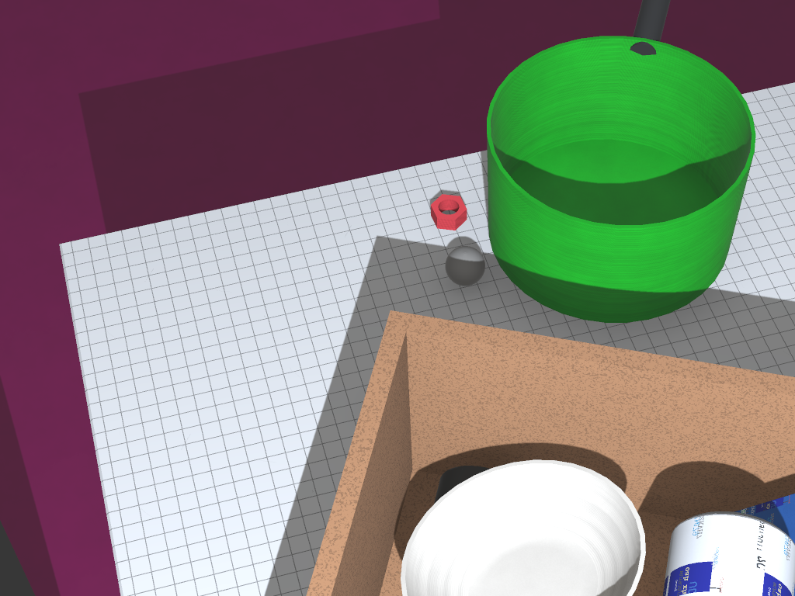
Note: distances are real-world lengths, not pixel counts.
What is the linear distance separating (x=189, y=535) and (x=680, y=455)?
1.132 feet

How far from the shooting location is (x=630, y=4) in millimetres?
2775

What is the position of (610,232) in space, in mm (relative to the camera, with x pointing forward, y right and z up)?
(1101, 152, 47)

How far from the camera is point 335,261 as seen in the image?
4.048ft

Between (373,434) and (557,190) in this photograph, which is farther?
(557,190)

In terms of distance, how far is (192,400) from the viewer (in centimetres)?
115.6

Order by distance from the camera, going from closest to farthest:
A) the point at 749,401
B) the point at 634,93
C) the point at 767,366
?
the point at 749,401, the point at 767,366, the point at 634,93

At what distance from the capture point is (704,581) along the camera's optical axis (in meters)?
0.874

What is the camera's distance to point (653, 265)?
1132 millimetres

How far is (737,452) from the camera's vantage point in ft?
3.275

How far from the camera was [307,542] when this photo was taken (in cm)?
107.9

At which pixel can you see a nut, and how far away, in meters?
(449, 205), 1.259 meters

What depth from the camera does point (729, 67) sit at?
2.667m

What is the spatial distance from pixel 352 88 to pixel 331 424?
1593mm

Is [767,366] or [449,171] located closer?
[767,366]

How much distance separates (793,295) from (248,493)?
44.7 centimetres

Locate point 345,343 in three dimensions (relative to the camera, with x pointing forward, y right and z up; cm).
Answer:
(118.4, -4.0, -3.5)

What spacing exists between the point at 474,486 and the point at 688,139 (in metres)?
0.406
